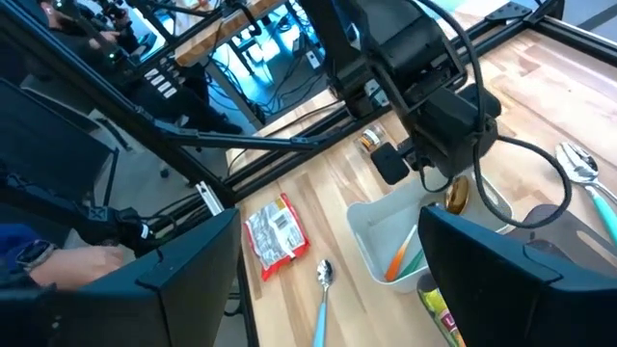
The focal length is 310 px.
(1) Check if pixel (x=63, y=136) is closer to camera than pixel (x=351, y=70).
Options: Yes | No
Solution: No
(2) how far away is pixel (x=94, y=88) from the camera in this shot
Options: 12.7 inches | 26.8 inches | 8.7 inches | 18.4 inches
Solution: 18.4 inches
(3) what depth is pixel (x=382, y=15) at
Options: 21.1 inches | 12.8 inches | 7.8 inches
Solution: 12.8 inches
(4) Pixel (x=524, y=292) — depth?
Options: 2.5 inches | 1.4 inches
Solution: 2.5 inches
(5) i need the depth for pixel (x=100, y=213)
Options: 25.8 inches | 14.6 inches
Solution: 25.8 inches
(6) What's the depth of pixel (x=305, y=165) in this frame?
Options: 19.6 inches | 27.4 inches
Solution: 27.4 inches
(7) Tell me how far it is between pixel (x=524, y=292) and pixel (x=63, y=136).
Options: 257.0 inches | 140.2 inches
Solution: 140.2 inches
